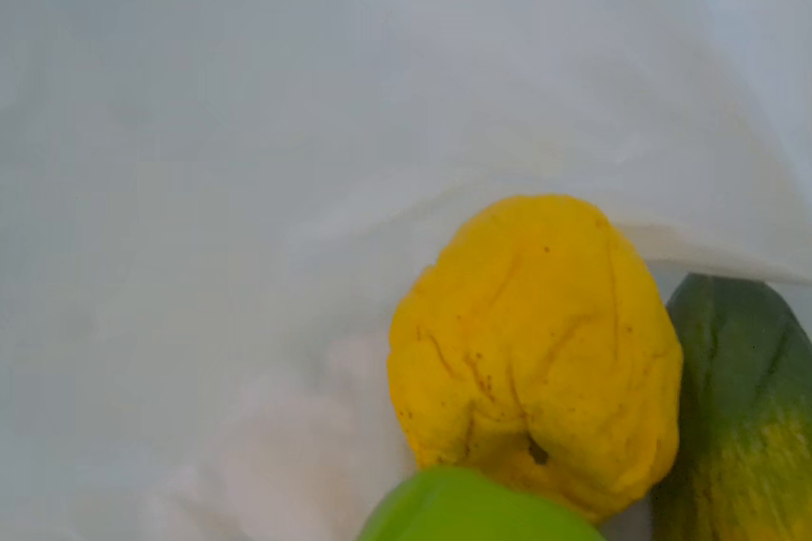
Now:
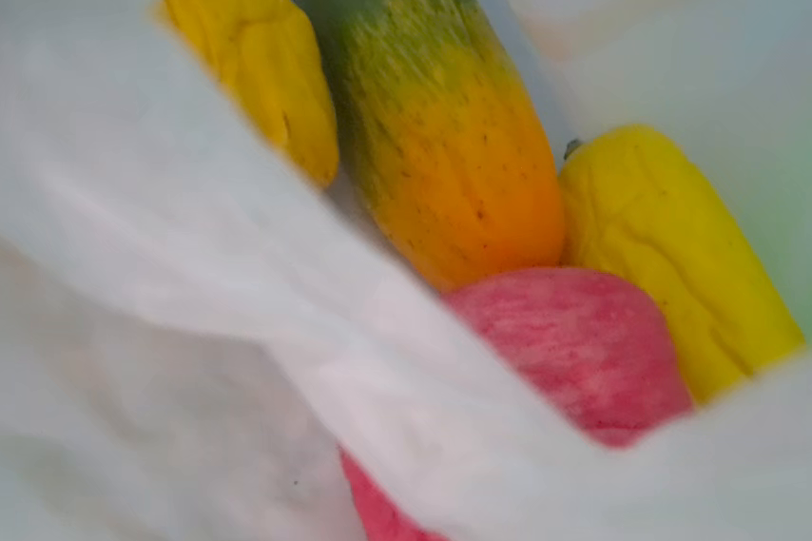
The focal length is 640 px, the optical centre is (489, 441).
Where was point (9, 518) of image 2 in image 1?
out of view
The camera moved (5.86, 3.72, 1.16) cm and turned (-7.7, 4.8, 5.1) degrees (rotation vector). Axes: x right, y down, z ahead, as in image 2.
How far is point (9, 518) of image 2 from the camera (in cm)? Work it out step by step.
In image 1: out of view, so can't triangulate
Depth ~ 13.8 cm
